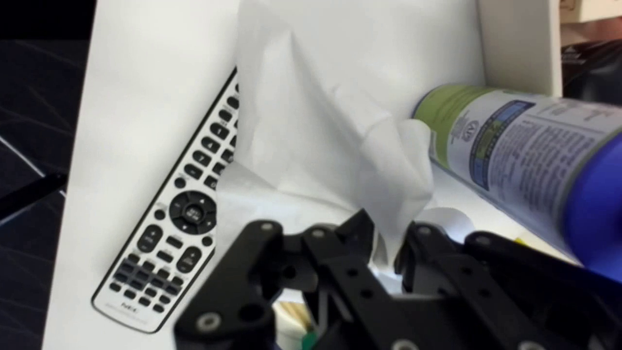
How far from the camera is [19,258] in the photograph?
3.892 feet

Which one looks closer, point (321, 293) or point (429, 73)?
point (321, 293)

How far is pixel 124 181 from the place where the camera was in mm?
241

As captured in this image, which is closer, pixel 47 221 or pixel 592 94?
pixel 592 94

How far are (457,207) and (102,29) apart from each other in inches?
10.15

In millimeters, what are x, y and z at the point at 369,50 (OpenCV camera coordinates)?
(34, -79, 223)

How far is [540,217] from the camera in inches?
4.96

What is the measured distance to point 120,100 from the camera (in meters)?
0.223

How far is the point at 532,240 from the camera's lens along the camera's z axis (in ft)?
0.884

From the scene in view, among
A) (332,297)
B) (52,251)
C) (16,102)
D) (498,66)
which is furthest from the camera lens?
(52,251)

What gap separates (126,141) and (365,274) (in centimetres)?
20.0

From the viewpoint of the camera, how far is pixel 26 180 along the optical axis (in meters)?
1.098

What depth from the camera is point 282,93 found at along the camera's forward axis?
18.4 centimetres

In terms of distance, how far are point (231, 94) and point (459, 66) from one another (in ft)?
0.477

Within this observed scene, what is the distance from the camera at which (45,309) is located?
1.259 metres

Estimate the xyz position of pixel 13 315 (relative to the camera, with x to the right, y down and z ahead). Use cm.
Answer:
(-106.5, 49.2, 126.4)

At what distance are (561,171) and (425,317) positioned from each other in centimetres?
7.2

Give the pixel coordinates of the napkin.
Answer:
(311, 131)
